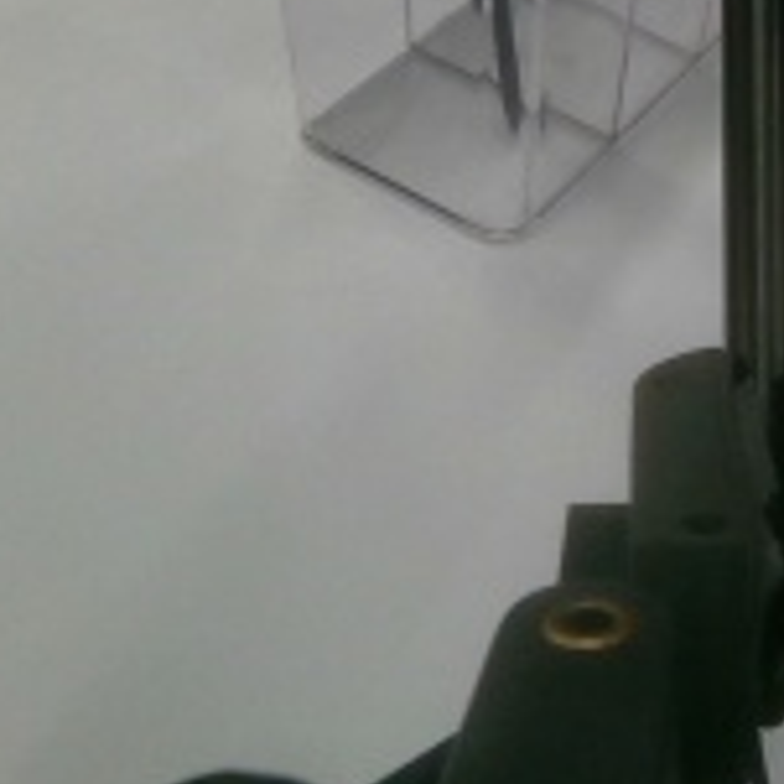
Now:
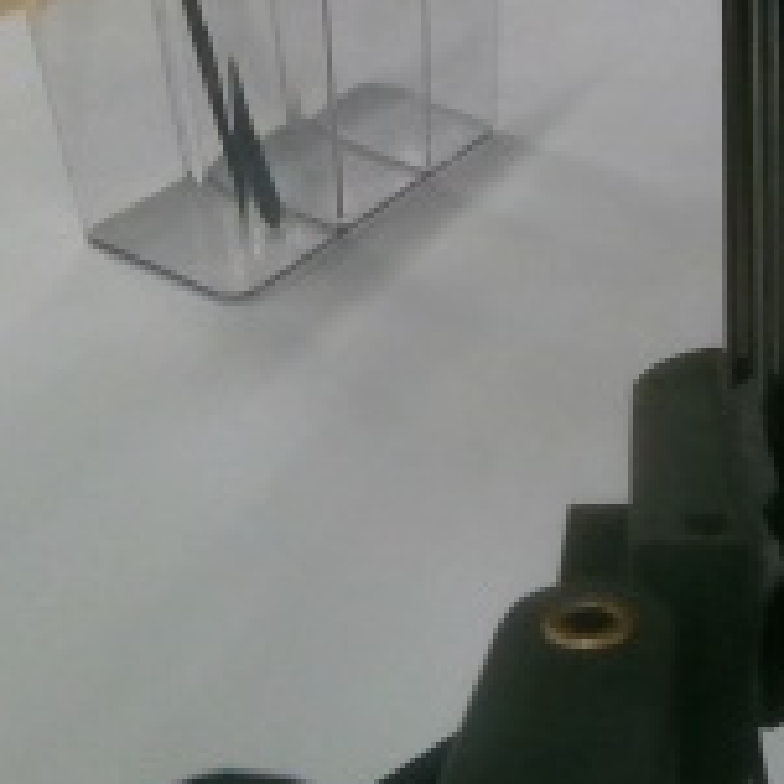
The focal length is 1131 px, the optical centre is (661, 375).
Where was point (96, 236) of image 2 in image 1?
[315, 136]
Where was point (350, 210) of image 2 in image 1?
[626, 112]
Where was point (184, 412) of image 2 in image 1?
[467, 404]
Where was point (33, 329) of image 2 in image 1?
[259, 273]
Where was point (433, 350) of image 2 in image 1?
hidden
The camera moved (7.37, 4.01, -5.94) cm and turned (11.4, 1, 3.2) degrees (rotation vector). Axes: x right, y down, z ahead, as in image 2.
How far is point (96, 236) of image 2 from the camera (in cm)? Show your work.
In image 1: (315, 136)
Lens distortion: small
With the camera's turn undone = (315, 136) rotated by (-11.4, -1, -3.2) degrees = (294, 384)
Parallax in x = 294 - 96 = 198 px
Pixels from centre = 294 - 661 = -367 px
Depth = (focal length * move right - pixels from centre * move ahead) / parallax = (1131 * 7.37 - (-367) * (-5.94)) / 198 = (8335.47 - 2179.98) / 198 = 6155.49 / 198 = 31.1 cm
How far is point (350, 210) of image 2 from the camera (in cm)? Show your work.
In image 1: (626, 112)
Lens distortion: small
With the camera's turn undone = (626, 112) rotated by (-11.4, -1, -3.2) degrees = (599, 344)
Parallax in x = 599 - 350 = 249 px
Pixels from centre = 599 - 661 = -62 px
Depth = (focal length * move right - pixels from centre * move ahead) / parallax = (1131 * 7.37 - (-62) * (-5.94)) / 249 = (8335.47 - 368.28) / 249 = 7967.19 / 249 = 32.0 cm
